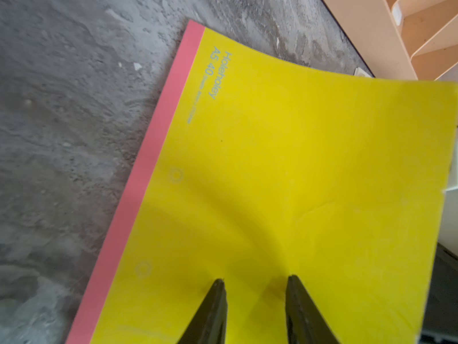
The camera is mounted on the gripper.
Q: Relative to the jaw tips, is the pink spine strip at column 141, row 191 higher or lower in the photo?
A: higher
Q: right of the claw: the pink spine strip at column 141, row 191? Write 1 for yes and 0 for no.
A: 0
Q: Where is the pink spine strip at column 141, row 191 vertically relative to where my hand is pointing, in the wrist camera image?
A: 34mm up
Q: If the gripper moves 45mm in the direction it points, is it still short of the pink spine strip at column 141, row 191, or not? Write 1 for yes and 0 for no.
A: 0
